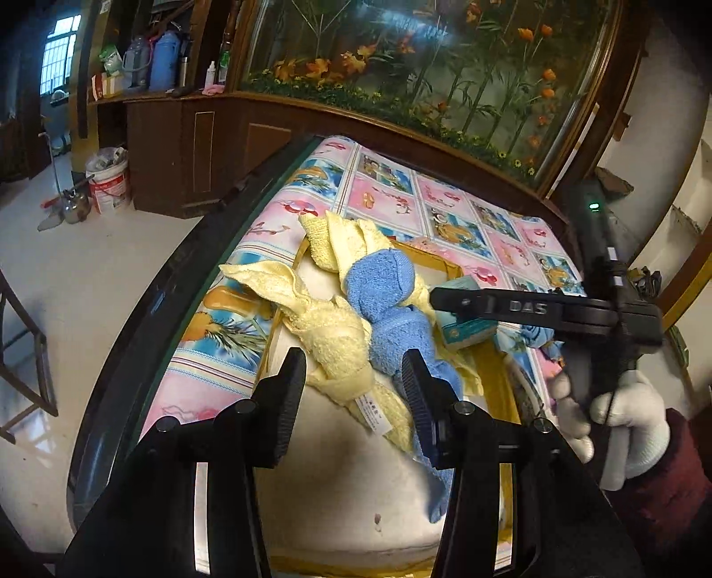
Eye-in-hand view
From this vantage point, how far off is the wooden cabinet @ (214, 147) in cm?
About 117.6 cm.
The blue tissue pack @ (463, 329) and the yellow-rimmed white tray @ (347, 489): which is further from the camera?
The blue tissue pack.
Which would the camera see as farther away: the blue towel @ (392, 307) or the point at (466, 89)?
The point at (466, 89).
The point at (241, 114) vs the point at (217, 408), which is nearer the lens?
The point at (217, 408).
